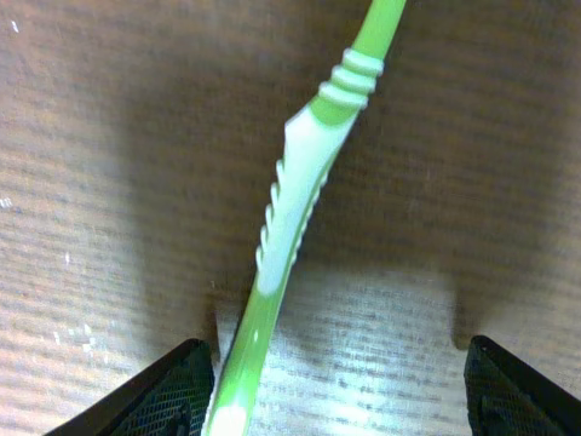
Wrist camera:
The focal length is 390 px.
In this image, the depth of pixel 5,348 is roughly 10.5cm.
Looking at pixel 516,64 and pixel 292,351, what sits nearer the lens is pixel 516,64.
Along the camera's viewing axis, pixel 355,331 is 9.7cm out.
The distance of pixel 416,207 from pixel 355,331 is about 3.5cm.
